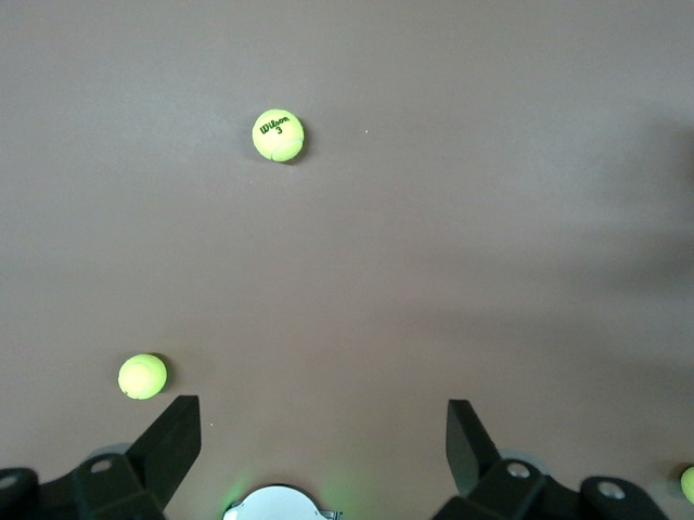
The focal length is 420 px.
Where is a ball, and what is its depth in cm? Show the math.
Location: (278, 130)
Endpoints: (278, 109), (278, 160)
Apparent size = 160 - 109 = 51 px
True size ~ 6.6 cm
Depth = focal length * true size / apparent size = 420 * 6.6 / 51 = 54.4 cm
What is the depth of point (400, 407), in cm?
69.0
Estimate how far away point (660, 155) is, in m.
0.61
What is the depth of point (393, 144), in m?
0.61
